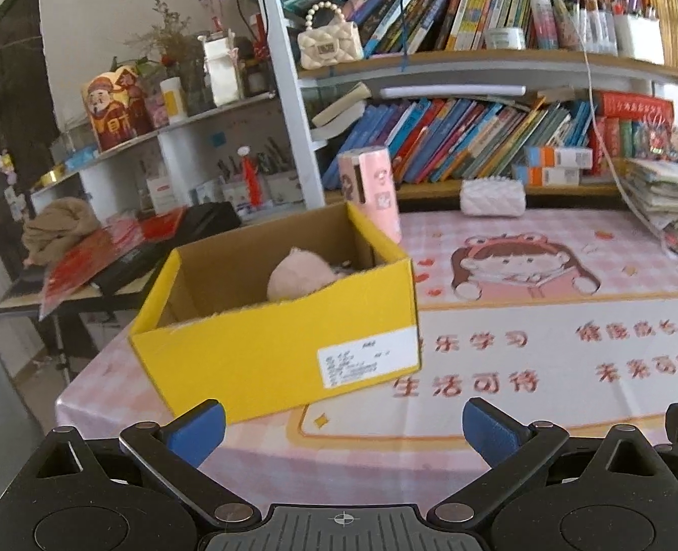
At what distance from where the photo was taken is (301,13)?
676mm

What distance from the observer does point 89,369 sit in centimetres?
44.9

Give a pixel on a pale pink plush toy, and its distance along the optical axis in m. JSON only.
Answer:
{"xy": [299, 279], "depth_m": 0.380}

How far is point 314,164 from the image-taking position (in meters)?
0.765

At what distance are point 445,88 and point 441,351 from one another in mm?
574

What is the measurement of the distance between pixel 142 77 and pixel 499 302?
1.115 m

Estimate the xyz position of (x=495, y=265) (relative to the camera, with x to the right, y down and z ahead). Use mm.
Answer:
(219, -18, 497)

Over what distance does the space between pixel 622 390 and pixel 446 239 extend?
0.394m

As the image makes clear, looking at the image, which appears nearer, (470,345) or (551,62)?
(470,345)

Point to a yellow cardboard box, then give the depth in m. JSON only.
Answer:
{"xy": [274, 357], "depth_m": 0.296}

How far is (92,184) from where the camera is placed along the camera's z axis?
1.036 metres

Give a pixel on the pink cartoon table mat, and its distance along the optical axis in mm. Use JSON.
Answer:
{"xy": [546, 367], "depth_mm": 303}

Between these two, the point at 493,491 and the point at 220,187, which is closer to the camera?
the point at 493,491

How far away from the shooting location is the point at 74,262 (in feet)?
2.757

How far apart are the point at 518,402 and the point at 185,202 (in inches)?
37.81

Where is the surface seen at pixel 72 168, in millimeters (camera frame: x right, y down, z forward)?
(-905, -388, 1018)

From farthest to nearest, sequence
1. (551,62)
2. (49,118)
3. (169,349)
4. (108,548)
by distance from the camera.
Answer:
(49,118), (551,62), (169,349), (108,548)

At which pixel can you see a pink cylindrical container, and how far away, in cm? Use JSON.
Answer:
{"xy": [372, 193], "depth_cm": 56.3}

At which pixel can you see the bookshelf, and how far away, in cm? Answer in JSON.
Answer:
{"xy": [470, 130], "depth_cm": 72.6}

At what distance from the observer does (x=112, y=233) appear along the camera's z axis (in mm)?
909

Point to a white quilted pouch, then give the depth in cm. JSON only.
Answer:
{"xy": [493, 197], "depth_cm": 63.2}

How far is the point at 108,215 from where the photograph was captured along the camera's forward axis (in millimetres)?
1113

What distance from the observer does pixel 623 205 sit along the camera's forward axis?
0.626 metres
